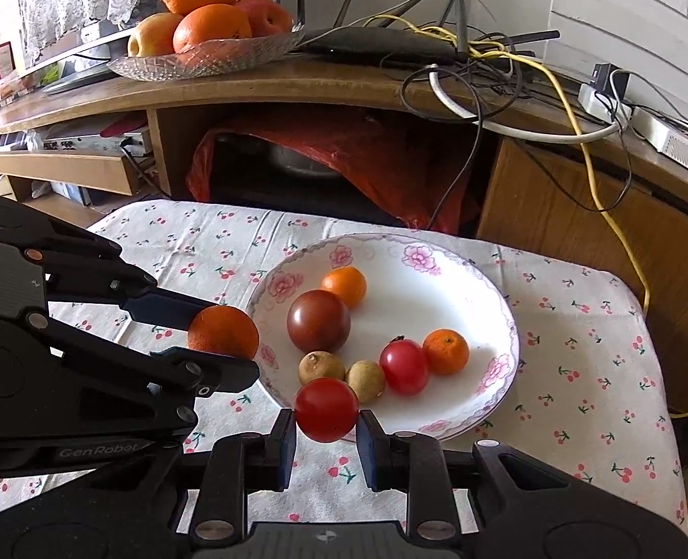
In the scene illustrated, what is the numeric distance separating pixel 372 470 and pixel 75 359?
0.097 m

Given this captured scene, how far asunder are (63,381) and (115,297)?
0.078m

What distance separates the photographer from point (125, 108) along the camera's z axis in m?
0.389

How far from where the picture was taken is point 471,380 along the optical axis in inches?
9.09

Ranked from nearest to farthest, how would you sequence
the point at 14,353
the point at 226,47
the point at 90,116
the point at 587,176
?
1. the point at 14,353
2. the point at 587,176
3. the point at 226,47
4. the point at 90,116

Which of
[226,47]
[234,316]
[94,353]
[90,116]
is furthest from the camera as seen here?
[90,116]

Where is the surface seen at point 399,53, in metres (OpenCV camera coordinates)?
(0.061, -0.246, 0.355)

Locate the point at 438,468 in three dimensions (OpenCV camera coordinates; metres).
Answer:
(0.022, 0.043, 0.077)

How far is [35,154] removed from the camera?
497mm

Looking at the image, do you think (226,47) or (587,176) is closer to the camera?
(587,176)

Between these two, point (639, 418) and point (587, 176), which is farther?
point (587, 176)

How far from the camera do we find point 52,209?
2.319 ft

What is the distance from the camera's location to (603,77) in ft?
1.092

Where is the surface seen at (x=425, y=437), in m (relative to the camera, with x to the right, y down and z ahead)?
(0.023, 0.044, 0.099)

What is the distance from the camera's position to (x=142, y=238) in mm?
355

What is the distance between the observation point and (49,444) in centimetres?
6.3

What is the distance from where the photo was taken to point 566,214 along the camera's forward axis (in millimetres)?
316

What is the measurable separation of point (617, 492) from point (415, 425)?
153 millimetres

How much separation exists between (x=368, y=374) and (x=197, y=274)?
186 millimetres

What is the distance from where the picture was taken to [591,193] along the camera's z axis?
286 mm

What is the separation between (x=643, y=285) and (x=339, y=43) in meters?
0.437

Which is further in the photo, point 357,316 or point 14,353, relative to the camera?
point 357,316
